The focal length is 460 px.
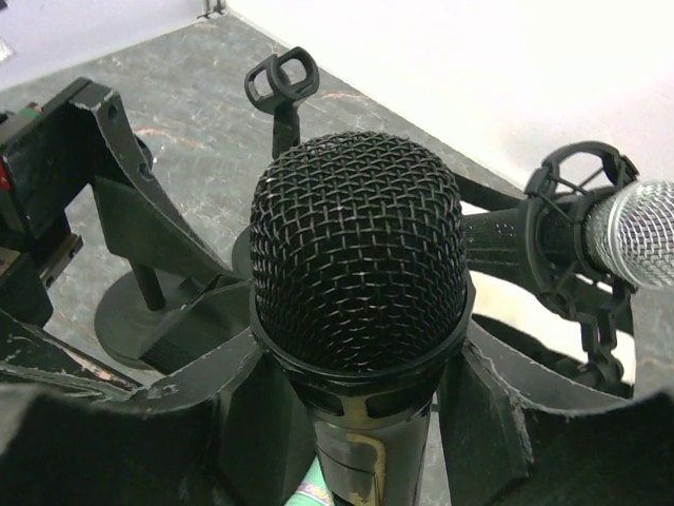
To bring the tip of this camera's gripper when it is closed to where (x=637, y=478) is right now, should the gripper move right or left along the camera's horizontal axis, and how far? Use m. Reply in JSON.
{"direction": "right", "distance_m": 0.018}

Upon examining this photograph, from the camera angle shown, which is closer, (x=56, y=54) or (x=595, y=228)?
(x=595, y=228)

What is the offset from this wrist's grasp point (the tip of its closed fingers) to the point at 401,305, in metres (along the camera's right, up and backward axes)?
(0.003, 0.007, 0.063)

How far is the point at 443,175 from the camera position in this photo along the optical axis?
90mm

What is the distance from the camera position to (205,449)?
0.065 meters

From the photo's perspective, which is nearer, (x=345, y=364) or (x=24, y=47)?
(x=345, y=364)

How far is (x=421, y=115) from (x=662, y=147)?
1.074 feet

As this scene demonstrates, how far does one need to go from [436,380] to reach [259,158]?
0.542 m

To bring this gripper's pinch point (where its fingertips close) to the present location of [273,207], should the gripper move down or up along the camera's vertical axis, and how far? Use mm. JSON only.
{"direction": "up", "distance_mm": 26}

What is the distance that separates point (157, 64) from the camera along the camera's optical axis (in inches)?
27.88

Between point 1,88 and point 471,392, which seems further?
point 1,88

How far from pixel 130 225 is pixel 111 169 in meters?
0.037

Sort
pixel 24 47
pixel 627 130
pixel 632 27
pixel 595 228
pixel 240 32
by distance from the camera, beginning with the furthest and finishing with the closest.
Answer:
pixel 240 32 > pixel 24 47 > pixel 627 130 > pixel 632 27 > pixel 595 228

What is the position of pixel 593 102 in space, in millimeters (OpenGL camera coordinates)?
(313, 184, -531)

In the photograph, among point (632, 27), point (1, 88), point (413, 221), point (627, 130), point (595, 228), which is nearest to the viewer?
point (413, 221)

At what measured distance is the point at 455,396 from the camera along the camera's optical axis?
0.346 feet

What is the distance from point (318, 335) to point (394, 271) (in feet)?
0.066

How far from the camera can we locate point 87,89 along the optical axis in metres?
0.213

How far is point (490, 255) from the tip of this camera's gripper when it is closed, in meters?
0.201

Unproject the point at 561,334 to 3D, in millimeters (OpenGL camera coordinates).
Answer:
(233, -84, -453)

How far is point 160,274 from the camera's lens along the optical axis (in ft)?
1.393

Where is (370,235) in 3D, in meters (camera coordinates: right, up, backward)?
(0.006, 0.003, -0.082)

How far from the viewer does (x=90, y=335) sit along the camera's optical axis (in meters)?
0.439

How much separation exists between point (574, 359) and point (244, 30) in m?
0.727

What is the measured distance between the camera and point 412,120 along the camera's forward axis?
69.6cm

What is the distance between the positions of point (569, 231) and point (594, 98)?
394mm

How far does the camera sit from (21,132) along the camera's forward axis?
0.187 m
